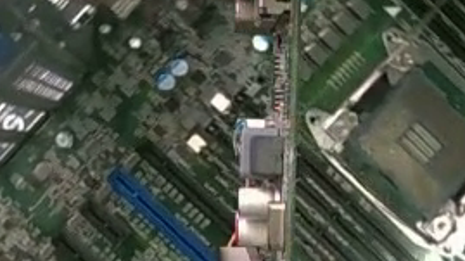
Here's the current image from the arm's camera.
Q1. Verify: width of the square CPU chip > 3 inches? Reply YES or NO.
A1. NO

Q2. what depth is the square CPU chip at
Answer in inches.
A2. 13.4 inches

